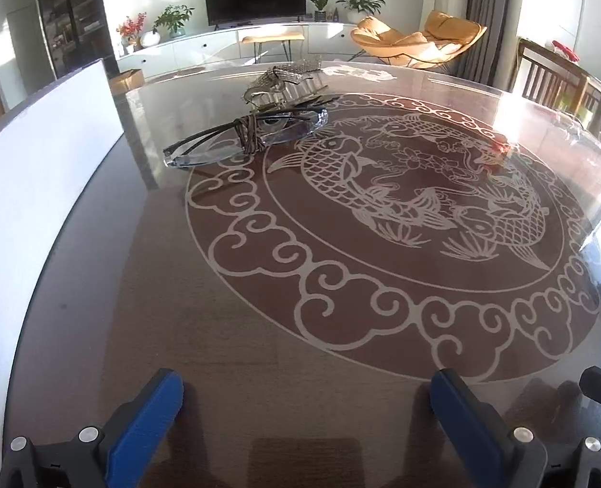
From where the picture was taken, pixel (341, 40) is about 217.5 cm away.
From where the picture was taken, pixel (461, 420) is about 7.2 cm away.
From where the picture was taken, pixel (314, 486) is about 8.1 cm away.
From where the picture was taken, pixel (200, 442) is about 9.3 cm away.
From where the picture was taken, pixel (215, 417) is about 10.0 cm away.
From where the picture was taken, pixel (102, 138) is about 24.7 cm away.
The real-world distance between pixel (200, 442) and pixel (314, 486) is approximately 4.8 cm.
